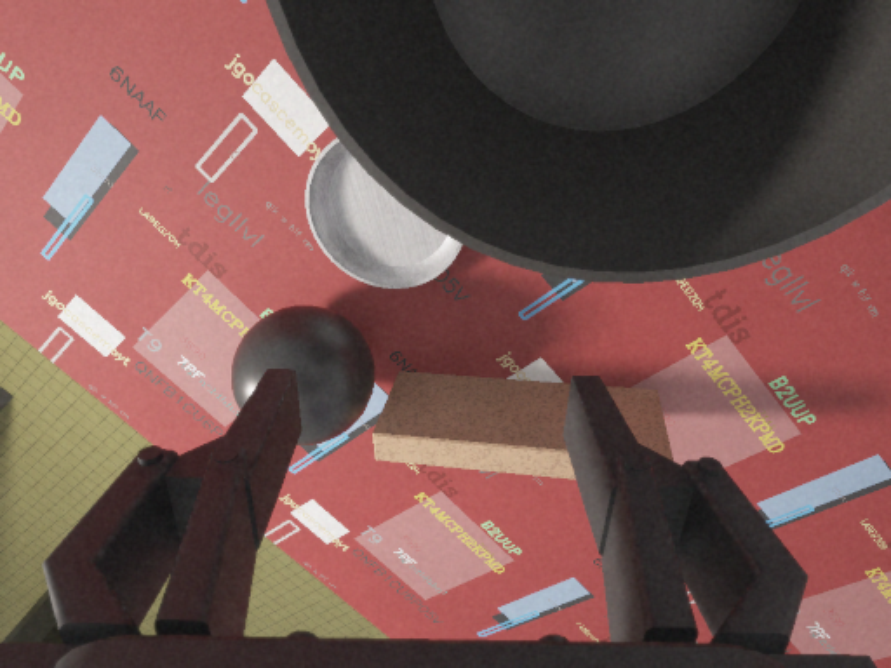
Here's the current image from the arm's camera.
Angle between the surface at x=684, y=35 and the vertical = 90°
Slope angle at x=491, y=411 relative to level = 90°
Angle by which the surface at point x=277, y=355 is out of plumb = 42°
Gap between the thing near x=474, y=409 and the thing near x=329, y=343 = 0.6 centimetres
